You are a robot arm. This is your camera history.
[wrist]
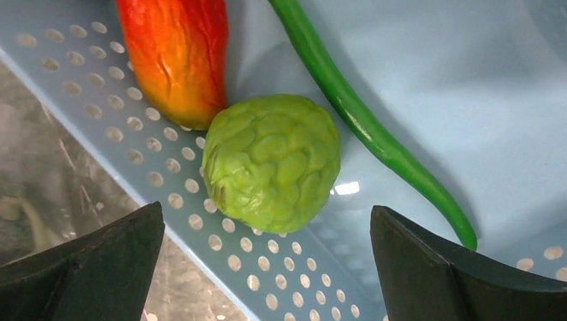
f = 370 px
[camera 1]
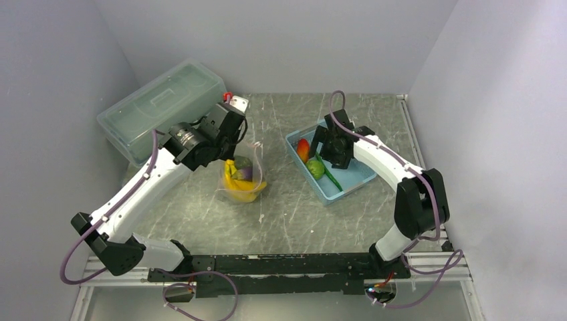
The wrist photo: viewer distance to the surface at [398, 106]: 205 mm
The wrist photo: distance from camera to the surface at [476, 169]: 207 mm
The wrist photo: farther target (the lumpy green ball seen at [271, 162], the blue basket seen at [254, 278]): The blue basket
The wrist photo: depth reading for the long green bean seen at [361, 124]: 201 mm
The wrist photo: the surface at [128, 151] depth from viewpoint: 183 mm
